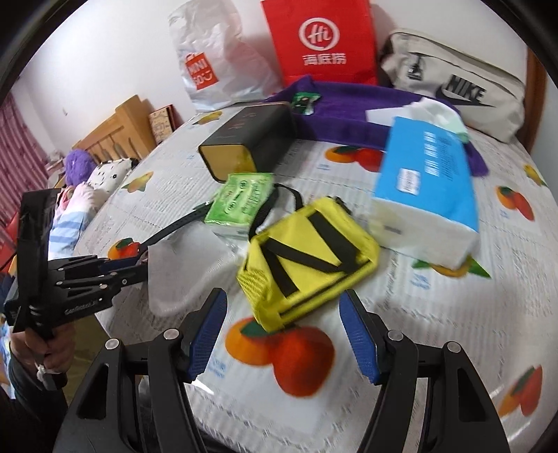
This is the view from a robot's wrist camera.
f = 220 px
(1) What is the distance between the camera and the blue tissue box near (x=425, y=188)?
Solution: 5.0 inches
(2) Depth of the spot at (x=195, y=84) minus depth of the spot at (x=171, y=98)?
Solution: -10.0 inches
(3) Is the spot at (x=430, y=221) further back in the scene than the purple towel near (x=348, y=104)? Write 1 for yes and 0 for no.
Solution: 0
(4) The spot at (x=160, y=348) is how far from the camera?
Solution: 2.5 inches
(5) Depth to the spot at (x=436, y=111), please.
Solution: 8.5 inches
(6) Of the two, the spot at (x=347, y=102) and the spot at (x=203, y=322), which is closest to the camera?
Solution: the spot at (x=203, y=322)
